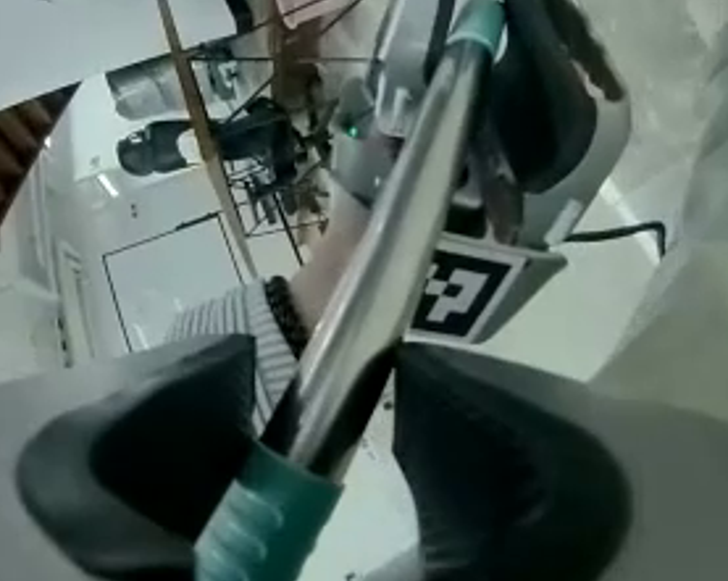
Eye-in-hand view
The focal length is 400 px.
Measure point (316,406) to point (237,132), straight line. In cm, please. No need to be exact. Around 192 centimeters
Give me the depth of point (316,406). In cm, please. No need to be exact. Around 11 centimeters
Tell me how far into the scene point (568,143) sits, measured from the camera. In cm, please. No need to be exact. Around 14 centimeters
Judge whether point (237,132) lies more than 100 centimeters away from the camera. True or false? True
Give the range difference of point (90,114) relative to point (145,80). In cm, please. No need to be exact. Around 87 centimeters
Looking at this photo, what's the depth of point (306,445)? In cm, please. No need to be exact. Around 11 centimeters
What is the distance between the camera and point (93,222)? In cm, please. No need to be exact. Around 411 centimeters
